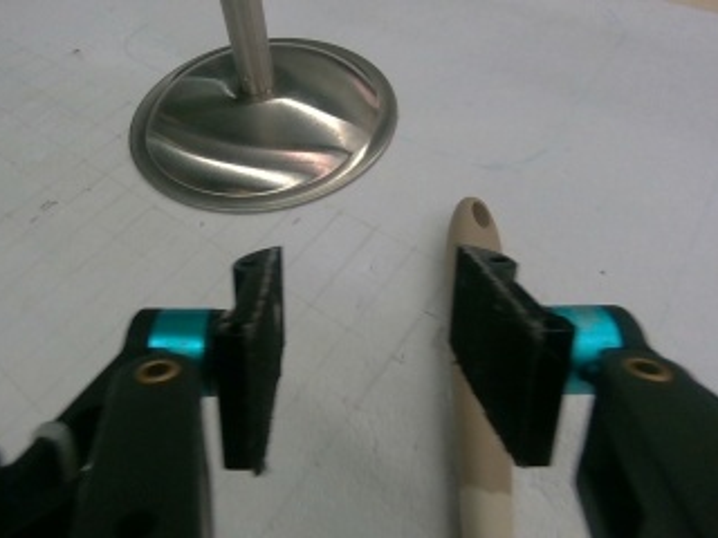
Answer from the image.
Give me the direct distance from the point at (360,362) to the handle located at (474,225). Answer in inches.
Best guess: 2.8 in.
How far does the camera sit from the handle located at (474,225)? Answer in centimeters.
Roughly 20.0 cm.
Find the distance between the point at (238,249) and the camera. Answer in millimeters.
The camera is 213 mm from the point at (238,249).
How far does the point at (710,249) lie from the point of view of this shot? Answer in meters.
Maybe 0.211 m.
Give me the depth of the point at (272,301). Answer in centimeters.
Approximately 8.9 cm.
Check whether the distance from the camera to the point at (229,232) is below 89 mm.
No
